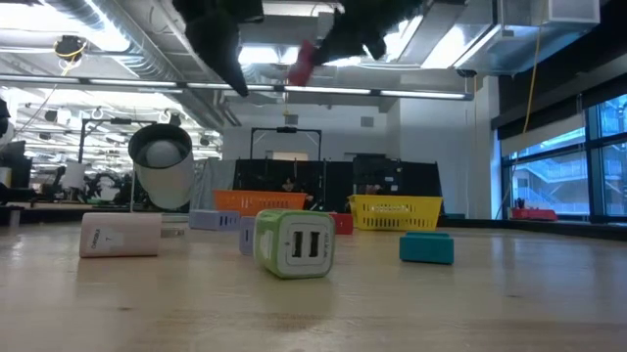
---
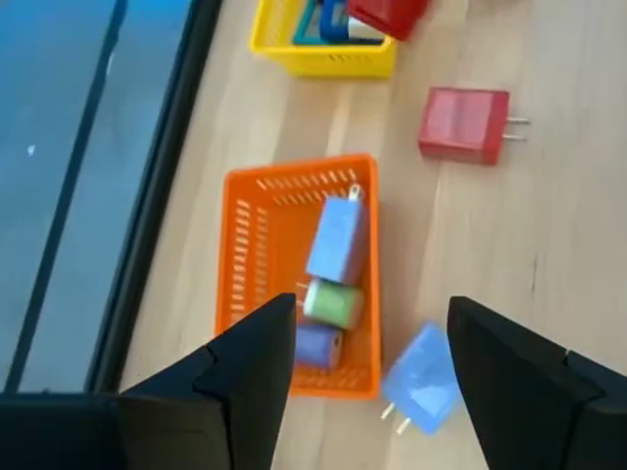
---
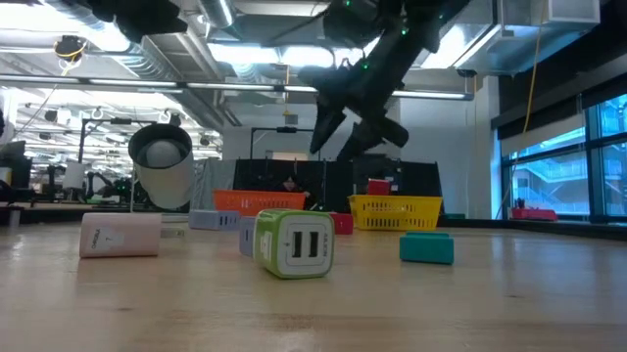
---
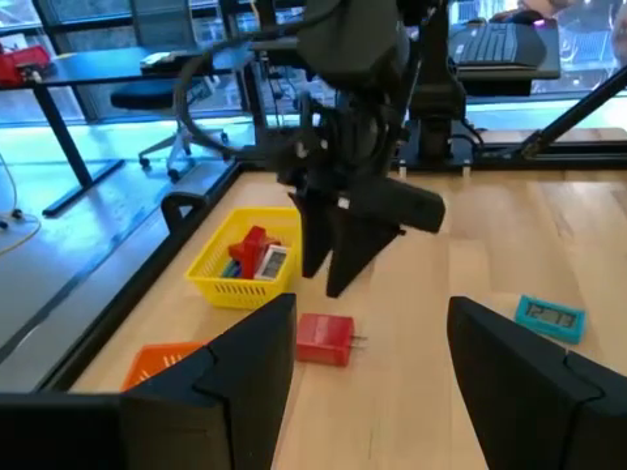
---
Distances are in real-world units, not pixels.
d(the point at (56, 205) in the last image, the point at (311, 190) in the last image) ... 2.90 metres
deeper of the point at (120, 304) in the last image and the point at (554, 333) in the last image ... the point at (120, 304) in the last image
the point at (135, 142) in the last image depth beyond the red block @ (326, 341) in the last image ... 3.19 metres
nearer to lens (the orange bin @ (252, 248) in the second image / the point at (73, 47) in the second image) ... the orange bin @ (252, 248) in the second image
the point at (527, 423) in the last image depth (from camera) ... 0.07 metres
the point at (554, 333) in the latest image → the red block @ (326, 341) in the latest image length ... 0.23 metres
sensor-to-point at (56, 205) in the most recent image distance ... 2.75 metres
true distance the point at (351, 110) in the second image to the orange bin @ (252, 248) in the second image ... 0.14 metres
